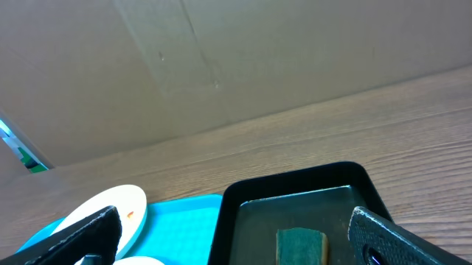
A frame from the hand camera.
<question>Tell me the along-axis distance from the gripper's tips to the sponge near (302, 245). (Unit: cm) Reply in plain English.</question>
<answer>About 10.0 cm.</answer>
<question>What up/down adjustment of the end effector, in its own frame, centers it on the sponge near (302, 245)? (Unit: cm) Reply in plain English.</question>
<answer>Nudge it 13.3 cm down.</answer>
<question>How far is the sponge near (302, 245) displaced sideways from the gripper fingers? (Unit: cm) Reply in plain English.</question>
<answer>Something like 6.8 cm right.</answer>
